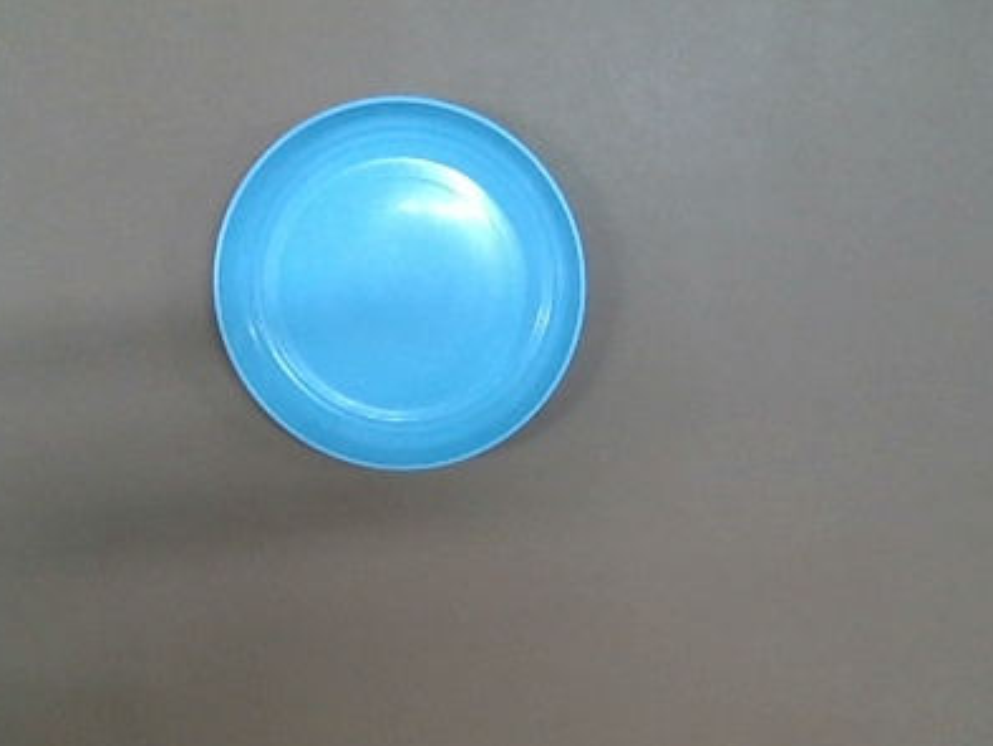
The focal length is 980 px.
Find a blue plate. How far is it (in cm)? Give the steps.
Position in the image: (399, 245)
Opposite edges: (215, 283), (583, 283)
Size in the image = 583 − 215 = 368 px
Actual size ≈ 19.5 cm
Depth = focal length × actual size / size in the image = 980 × 19.5 / 368 = 51.9 cm
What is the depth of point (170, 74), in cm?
51.4
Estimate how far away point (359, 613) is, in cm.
58.4
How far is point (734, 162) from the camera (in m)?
0.52
